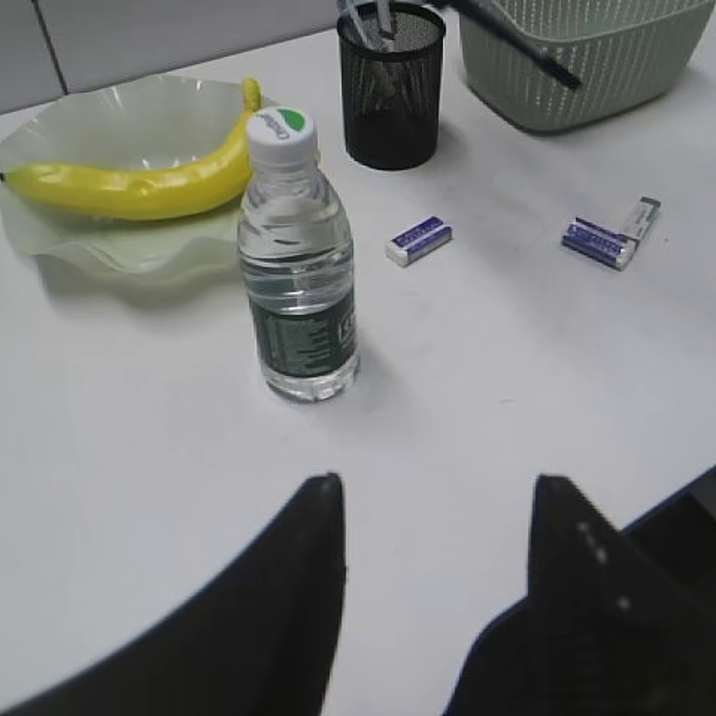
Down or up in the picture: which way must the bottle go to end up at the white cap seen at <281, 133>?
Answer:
up
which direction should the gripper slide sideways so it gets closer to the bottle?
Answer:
left
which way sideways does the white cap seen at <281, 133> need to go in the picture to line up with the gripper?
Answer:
right
